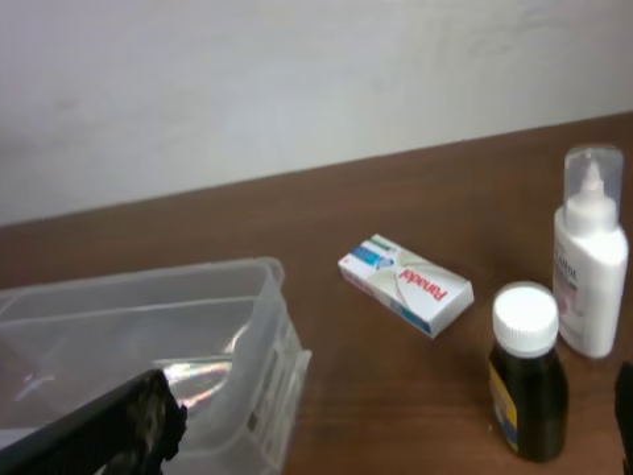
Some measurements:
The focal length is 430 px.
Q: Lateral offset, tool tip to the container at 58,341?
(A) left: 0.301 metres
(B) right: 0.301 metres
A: A
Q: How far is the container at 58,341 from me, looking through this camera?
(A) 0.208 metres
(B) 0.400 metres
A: B
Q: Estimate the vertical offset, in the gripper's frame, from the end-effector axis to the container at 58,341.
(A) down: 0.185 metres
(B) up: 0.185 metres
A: A
